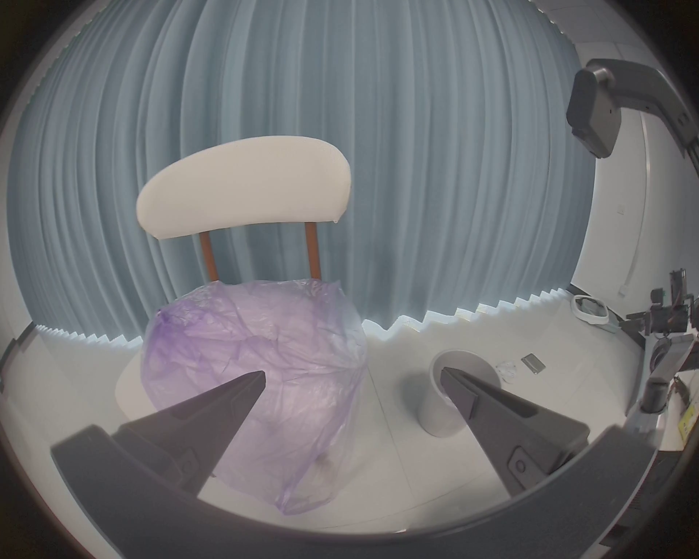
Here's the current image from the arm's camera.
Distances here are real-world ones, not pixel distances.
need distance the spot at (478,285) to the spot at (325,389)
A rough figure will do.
Roughly 1049 millimetres
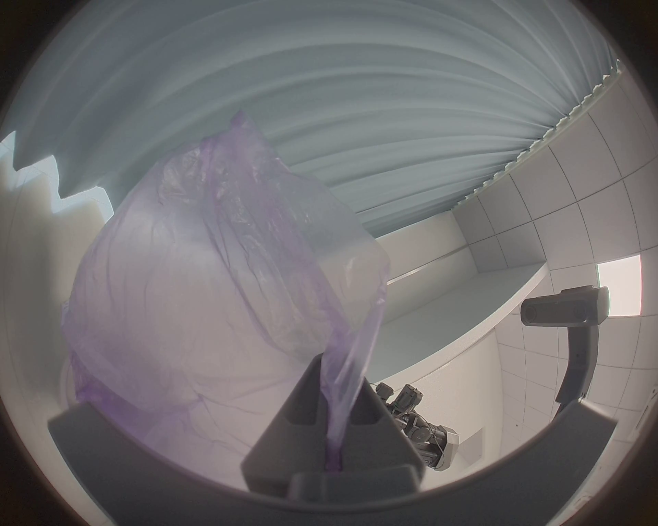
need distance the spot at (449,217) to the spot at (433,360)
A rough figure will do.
Roughly 1702 millimetres
